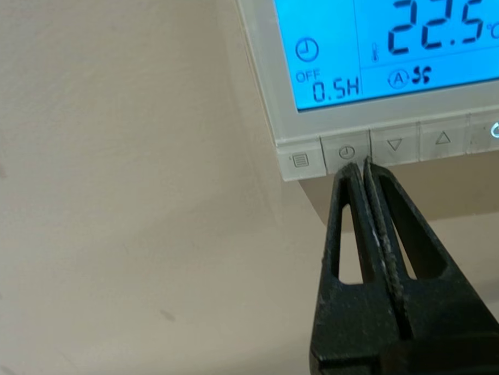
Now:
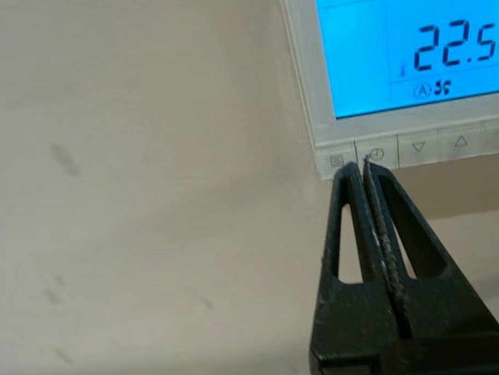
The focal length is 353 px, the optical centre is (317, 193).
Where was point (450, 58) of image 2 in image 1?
[430, 39]
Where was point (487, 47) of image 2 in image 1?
[473, 26]
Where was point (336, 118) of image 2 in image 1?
[299, 110]
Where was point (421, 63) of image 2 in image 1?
[397, 45]
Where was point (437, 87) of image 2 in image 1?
[415, 74]
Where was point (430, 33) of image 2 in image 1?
[407, 8]
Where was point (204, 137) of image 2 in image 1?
[150, 132]
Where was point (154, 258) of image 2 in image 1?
[105, 268]
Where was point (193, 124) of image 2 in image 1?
[137, 117]
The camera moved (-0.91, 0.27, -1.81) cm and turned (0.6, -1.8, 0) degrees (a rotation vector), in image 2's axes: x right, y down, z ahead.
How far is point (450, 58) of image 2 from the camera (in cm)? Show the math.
Same point in image 1: (430, 39)
Lens distortion: small
With the camera's turn undone = (430, 39) rotated by (-0.6, 1.8, 0) degrees = (442, 42)
Parallax in y = 42 - 58 = -16 px
Pixels from centre = 42 - 193 = -151 px
Depth = (focal length * move down - pixels from centre * move ahead) / parallax = (353 * 0.27 - (-151) * (-1.81)) / (-16) = (95.31 - 273.31) / (-16) = -178 / (-16) = 11.1 cm
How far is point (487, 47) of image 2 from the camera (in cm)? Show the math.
Same point in image 1: (473, 26)
Lens distortion: small
With the camera's turn undone = (473, 26) rotated by (-0.6, 1.8, 0) degrees = (486, 28)
Parallax in y = 28 - 47 = -19 px
Pixels from centre = 28 - 193 = -165 px
Depth = (focal length * move down - pixels from centre * move ahead) / parallax = (353 * 0.27 - (-165) * (-1.81)) / (-19) = (95.31 - 298.65) / (-19) = -203.34 / (-19) = 10.7 cm
